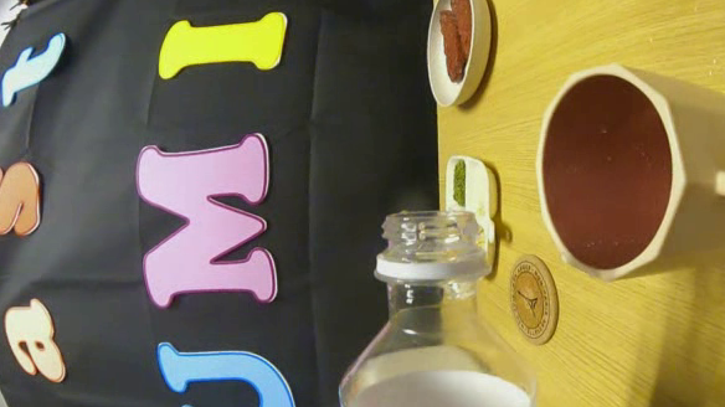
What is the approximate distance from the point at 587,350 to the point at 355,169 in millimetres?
587

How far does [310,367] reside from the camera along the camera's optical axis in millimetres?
752

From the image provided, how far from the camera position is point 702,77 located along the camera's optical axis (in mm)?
174

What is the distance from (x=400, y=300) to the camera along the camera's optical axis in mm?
116

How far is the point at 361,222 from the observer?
78.3cm

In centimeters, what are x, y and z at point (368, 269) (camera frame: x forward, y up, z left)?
(77.4, -14.5, -0.9)

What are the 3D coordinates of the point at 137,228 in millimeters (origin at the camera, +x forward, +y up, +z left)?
(764, -41, 479)

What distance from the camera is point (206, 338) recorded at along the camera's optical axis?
74.8cm

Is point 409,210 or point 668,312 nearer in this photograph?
point 668,312

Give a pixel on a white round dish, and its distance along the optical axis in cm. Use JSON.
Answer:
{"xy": [459, 42], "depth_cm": 56.0}

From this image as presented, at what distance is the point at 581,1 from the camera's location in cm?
29.3

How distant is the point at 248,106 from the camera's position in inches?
31.40

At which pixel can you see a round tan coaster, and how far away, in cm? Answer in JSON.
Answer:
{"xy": [534, 298], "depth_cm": 37.4}

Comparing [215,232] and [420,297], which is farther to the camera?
[215,232]

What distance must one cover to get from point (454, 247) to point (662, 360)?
0.721ft

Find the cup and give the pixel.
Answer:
[673, 175]

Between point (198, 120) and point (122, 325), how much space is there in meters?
0.515

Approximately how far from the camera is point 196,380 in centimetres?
73.9

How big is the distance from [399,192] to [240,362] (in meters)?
0.508

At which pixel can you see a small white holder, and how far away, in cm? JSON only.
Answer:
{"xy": [472, 196], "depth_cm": 51.4}

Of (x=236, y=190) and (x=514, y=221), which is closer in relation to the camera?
(x=514, y=221)
